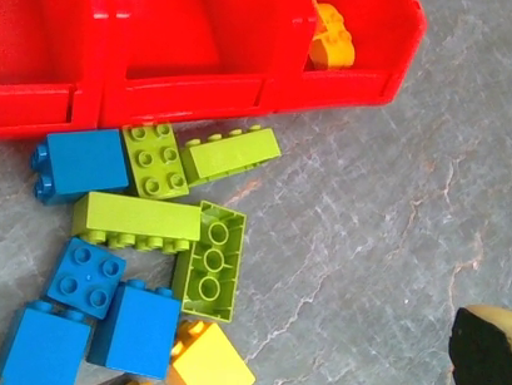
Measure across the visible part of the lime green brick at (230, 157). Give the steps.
Actual size: about 2.3 cm
Edge pixels: (225, 137), (235, 173)
Apparent size = sqrt((235 - 225)^2 + (173 - 137)^2) = 37 px
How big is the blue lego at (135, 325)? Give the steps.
Actual size: about 3.8 cm
Edge pixels: (125, 370), (145, 289)
Apparent size = sqrt((145 - 125)^2 + (370 - 289)^2) = 83 px
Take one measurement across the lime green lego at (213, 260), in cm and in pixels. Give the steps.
Actual size: about 3.7 cm
Edge pixels: (178, 255), (240, 265)
Apparent size = sqrt((240 - 178)^2 + (265 - 255)^2) = 63 px
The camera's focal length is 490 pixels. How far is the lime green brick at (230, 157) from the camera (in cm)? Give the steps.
Depth = focal length * actual size / apparent size = 490 * 2.3 / 37 = 30.5 cm
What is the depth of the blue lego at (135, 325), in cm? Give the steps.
Depth = focal length * actual size / apparent size = 490 * 3.8 / 83 = 22.4 cm
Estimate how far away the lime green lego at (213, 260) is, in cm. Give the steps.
Depth = focal length * actual size / apparent size = 490 * 3.7 / 63 = 28.8 cm
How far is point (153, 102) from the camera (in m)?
0.270
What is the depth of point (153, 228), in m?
0.258
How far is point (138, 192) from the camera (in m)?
0.275
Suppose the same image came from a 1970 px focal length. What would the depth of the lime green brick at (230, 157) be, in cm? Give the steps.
Depth = focal length * actual size / apparent size = 1970 * 2.3 / 37 = 122.5 cm
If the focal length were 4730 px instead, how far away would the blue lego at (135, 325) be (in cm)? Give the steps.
Depth = focal length * actual size / apparent size = 4730 * 3.8 / 83 = 216.6 cm
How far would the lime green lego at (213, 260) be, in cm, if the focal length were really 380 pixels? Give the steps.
Depth = focal length * actual size / apparent size = 380 * 3.7 / 63 = 22.3 cm
